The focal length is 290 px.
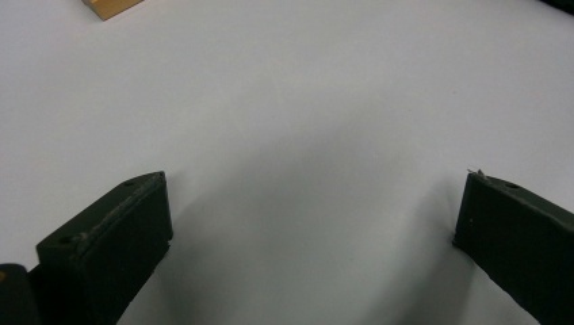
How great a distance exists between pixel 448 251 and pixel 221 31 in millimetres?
138

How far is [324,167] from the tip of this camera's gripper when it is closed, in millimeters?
8

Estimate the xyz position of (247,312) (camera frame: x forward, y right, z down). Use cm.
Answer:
(9.4, -1.3, 4.8)

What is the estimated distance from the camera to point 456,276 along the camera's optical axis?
98mm

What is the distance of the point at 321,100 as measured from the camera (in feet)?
0.422

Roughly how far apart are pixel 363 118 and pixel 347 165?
0.078ft

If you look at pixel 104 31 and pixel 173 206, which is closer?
pixel 173 206

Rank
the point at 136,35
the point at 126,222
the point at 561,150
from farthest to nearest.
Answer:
the point at 136,35 → the point at 561,150 → the point at 126,222

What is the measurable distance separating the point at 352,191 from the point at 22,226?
0.120 metres

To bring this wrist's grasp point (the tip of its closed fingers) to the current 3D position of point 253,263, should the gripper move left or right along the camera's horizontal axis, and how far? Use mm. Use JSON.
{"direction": "left", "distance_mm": 21}

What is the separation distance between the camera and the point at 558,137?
120mm

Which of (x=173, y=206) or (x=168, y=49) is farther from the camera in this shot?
(x=168, y=49)

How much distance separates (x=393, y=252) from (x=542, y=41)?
0.436 feet

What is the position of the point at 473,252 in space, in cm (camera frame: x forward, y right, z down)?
(8.4, 5.4, 2.6)

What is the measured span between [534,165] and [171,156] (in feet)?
0.472

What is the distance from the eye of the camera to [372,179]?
0.370 feet

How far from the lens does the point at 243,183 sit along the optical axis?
112mm

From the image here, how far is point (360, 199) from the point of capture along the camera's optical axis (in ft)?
0.358

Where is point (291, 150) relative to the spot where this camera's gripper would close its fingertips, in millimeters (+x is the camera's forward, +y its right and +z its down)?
(5, -8, -12)

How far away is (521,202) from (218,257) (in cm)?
8.8

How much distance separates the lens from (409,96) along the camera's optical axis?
5.10 inches

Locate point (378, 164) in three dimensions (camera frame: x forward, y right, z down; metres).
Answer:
(0.116, 0.036, 0.001)

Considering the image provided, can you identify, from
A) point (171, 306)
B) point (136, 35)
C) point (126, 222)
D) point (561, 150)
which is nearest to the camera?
point (126, 222)

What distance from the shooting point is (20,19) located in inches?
5.84

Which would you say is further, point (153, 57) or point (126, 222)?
point (153, 57)

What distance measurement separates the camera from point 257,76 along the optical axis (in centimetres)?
13.4

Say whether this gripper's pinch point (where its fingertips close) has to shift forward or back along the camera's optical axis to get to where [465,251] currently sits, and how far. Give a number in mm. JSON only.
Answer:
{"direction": "back", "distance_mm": 20}
